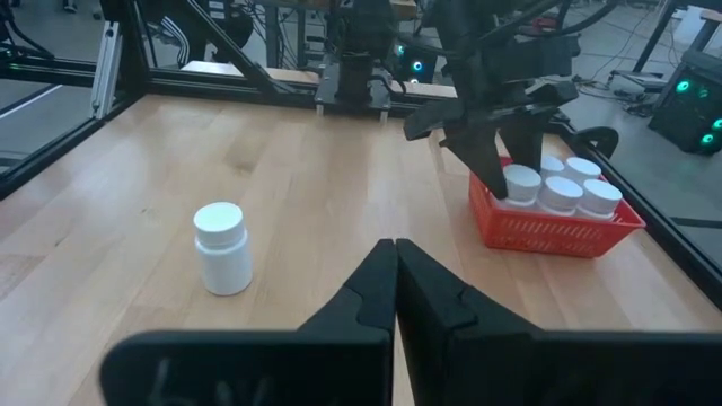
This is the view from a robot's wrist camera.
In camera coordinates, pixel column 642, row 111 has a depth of 3.481 metres.
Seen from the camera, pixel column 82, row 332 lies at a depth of 0.269 metres.
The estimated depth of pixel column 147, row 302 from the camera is 0.294 metres.
